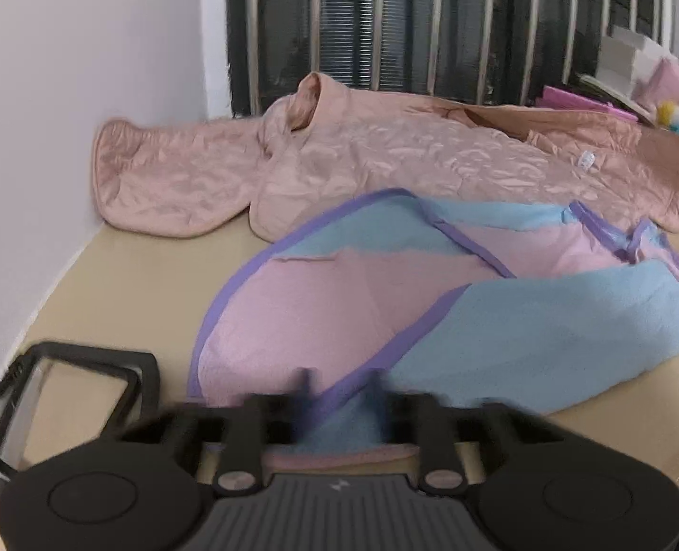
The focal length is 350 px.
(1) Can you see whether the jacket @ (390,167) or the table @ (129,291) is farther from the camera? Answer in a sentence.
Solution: Measured from the camera, the farther of the jacket @ (390,167) and the table @ (129,291) is the jacket.
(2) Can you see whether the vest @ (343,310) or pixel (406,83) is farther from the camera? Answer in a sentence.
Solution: Measured from the camera, the farther of the vest @ (343,310) and pixel (406,83) is pixel (406,83).
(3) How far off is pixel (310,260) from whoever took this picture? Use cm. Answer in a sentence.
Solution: The camera sees pixel (310,260) at a depth of 26.4 cm.
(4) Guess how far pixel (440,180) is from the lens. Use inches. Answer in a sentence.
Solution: Pixel (440,180) appears at a camera distance of 15.1 in.
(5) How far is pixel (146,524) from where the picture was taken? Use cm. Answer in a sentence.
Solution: The camera is separated from pixel (146,524) by 4.0 cm.
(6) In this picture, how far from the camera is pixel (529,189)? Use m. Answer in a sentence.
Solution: In this image, the depth of pixel (529,189) is roughly 0.387 m.
